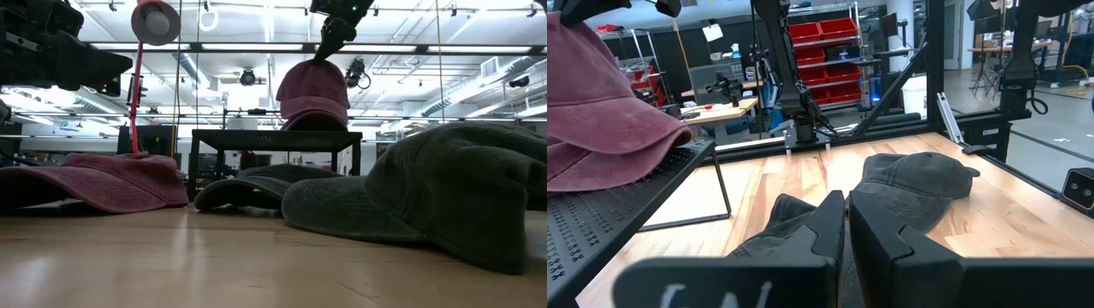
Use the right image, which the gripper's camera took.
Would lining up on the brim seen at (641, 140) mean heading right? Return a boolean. False
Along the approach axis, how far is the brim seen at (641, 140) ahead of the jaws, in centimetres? Around 20.3 centimetres.
